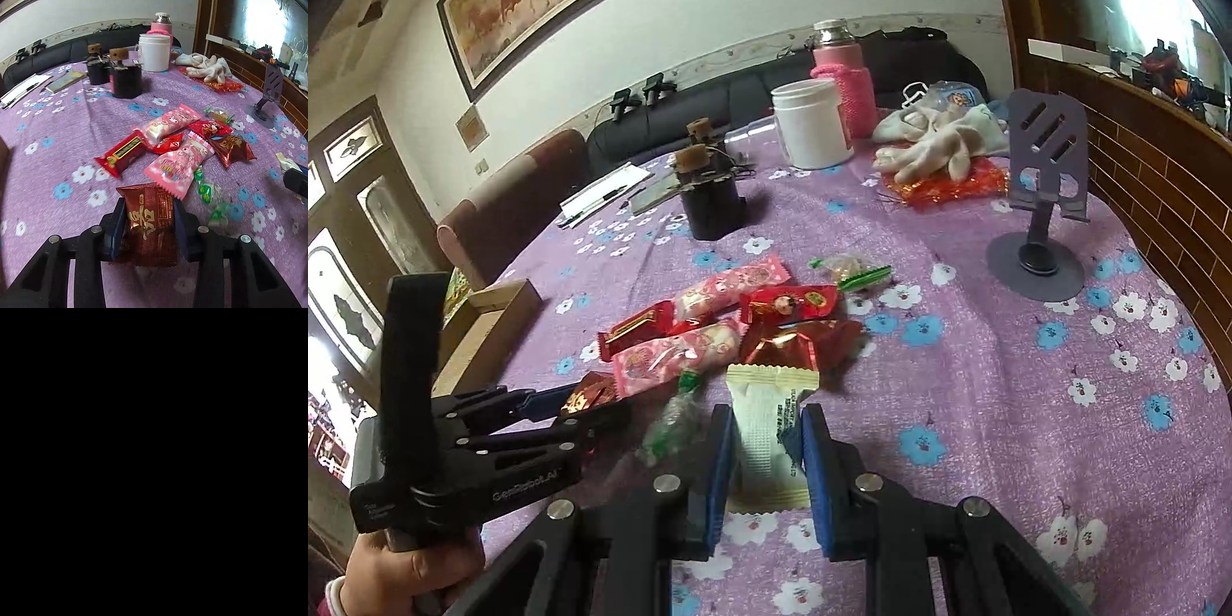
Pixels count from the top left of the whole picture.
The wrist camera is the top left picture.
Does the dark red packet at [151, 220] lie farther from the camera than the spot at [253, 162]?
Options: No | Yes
No

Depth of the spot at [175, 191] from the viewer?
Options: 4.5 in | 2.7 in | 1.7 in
4.5 in

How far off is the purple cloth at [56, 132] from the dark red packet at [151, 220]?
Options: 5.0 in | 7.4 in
7.4 in

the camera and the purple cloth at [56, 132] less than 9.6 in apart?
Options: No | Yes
Yes

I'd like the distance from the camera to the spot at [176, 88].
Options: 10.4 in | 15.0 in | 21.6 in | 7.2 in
10.4 in

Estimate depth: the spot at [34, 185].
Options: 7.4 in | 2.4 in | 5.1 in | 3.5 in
5.1 in

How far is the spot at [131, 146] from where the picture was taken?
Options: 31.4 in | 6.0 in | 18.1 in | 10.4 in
6.0 in

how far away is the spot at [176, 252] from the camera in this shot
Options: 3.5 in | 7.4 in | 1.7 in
3.5 in

